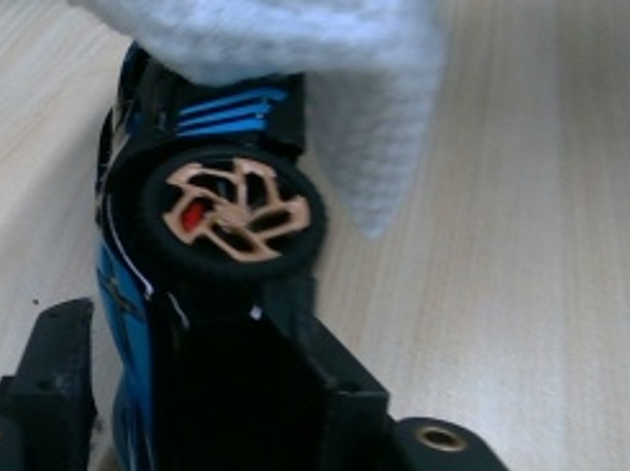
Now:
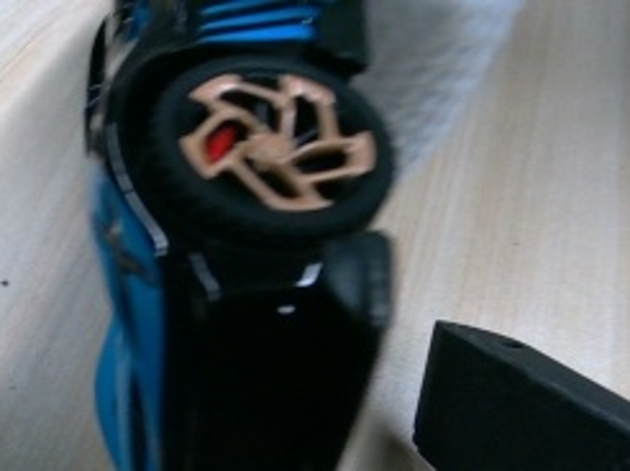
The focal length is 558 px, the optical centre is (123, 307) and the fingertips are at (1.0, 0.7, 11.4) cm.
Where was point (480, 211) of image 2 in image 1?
[439, 213]
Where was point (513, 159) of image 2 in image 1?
[465, 169]
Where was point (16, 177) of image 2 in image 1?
[41, 217]
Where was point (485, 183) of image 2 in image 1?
[442, 190]
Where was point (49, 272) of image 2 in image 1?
[72, 290]
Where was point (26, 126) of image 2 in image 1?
[47, 176]
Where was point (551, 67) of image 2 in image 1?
[494, 90]
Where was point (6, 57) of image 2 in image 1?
[25, 121]
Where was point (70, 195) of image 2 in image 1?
[85, 230]
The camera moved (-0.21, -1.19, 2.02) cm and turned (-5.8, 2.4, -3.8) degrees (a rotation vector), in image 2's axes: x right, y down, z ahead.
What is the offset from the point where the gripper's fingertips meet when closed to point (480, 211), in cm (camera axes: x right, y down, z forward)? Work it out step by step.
In image 1: (439, 213)
Lens distortion: small
With the camera's turn undone = (439, 213) rotated by (5.8, -2.4, 3.8) degrees = (422, 177)
Parallax in x = 422 - 480 = -58 px
Pixels from centre = 422 - 123 = 299 px
Depth = (focal length × move right - pixels from centre × move ahead) / parallax = (558 × (-0.21) - 299 × 2.02) / (-58) = (-117.18 - 603.98) / (-58) = -721.16 / (-58) = 12.4 cm
Right of the camera = (x - centre x) × depth / focal length = (480 - 123) × 12.4 / 558 = 7.9 cm
Down from the camera = (y - centre y) × depth / focal length = (211 - 307) × 12.4 / 558 = -2.1 cm
Offset = (right, down, depth) - fingertips = (7.9, -2.1, 12.4) - (1.0, 0.7, 11.4) = (6.9, -2.8, 1.0) cm
Would closing now pinch that exact spot? no
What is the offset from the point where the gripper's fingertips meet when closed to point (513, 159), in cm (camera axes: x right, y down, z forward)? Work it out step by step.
In image 1: (465, 169)
Lens distortion: small
With the camera's turn undone = (465, 169) rotated by (5.8, -2.4, 3.8) degrees = (453, 134)
Parallax in x = 453 - 513 = -60 px
Pixels from centre = 453 - 123 = 330 px
Depth = (focal length × move right - pixels from centre × move ahead) / parallax = (558 × (-0.21) - 330 × 2.02) / (-60) = (-117.18 - 666.6) / (-60) = -783.78 / (-60) = 13.1 cm
Right of the camera = (x - centre x) × depth / focal length = (513 - 123) × 13.1 / 558 = 9.2 cm
Down from the camera = (y - centre y) × depth / focal length = (159 - 307) × 13.1 / 558 = -3.5 cm
Offset = (right, down, depth) - fingertips = (9.2, -3.5, 13.1) - (1.0, 0.7, 11.4) = (8.2, -4.2, 1.7) cm
Would closing now pinch that exact spot? no
